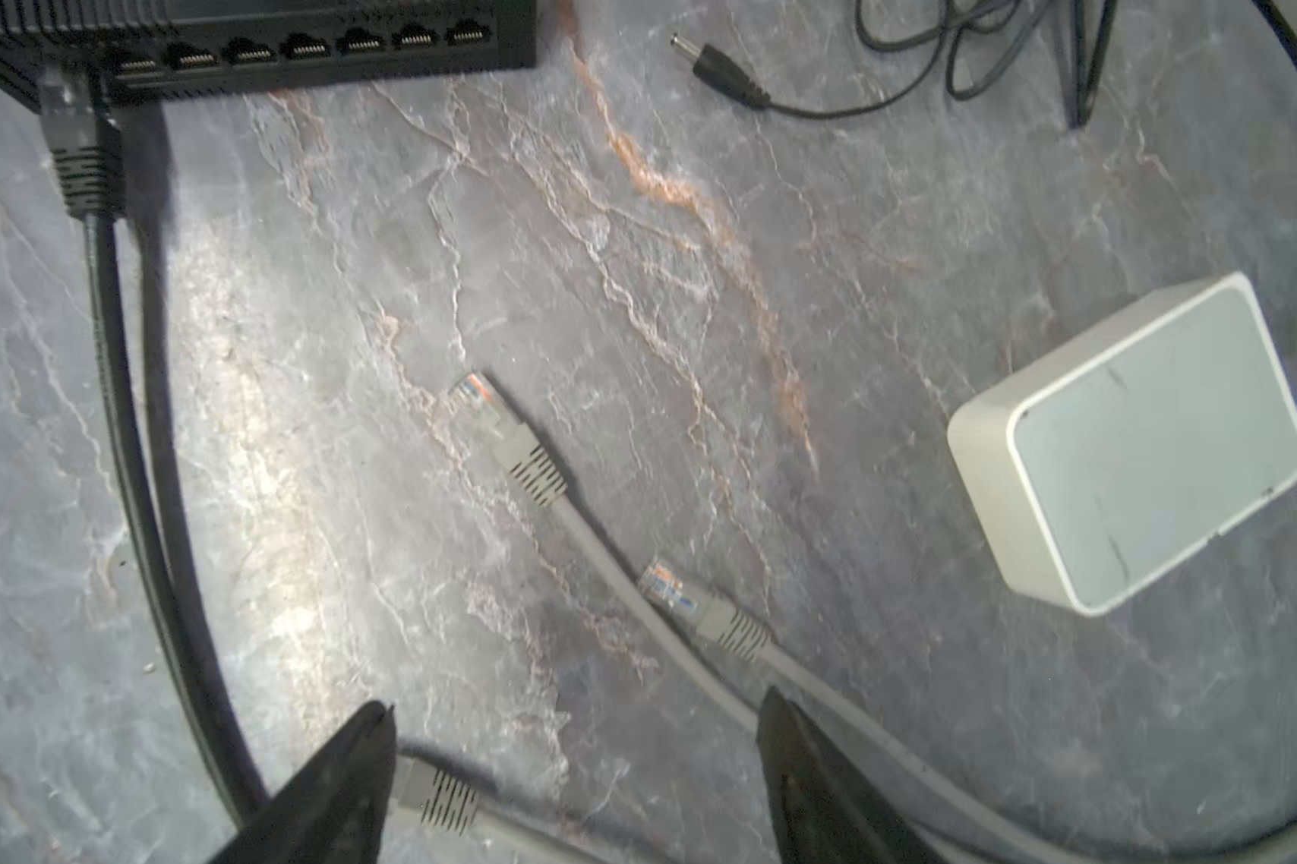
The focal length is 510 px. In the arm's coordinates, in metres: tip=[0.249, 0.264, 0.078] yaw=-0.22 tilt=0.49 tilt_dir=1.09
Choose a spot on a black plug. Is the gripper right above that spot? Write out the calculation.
Black plug: at (717, 70)
Going straight down, the gripper lands at: (541, 610)
Offset right in the image: about 0.056 m
Offset up in the image: about 0.159 m
Image right, in the arm's axes = (cos(yaw), sin(yaw)) = (cos(-0.22), sin(-0.22)) = (0.976, -0.218)
Image up, in the arm's axes = (-sin(yaw), cos(yaw)) = (0.218, 0.976)
Move = offset right * image right + offset up * image up = 0.056 * (0.976, -0.218) + 0.159 * (0.218, 0.976) = (0.089, 0.143) m
New position = tip + move = (0.249, 0.264) + (0.089, 0.143) = (0.338, 0.407) m
Distance to move = sqrt(0.089^2 + 0.143^2) = 0.168 m
Lined up (within 0.02 m)? 0.168 >= 0.02, so no
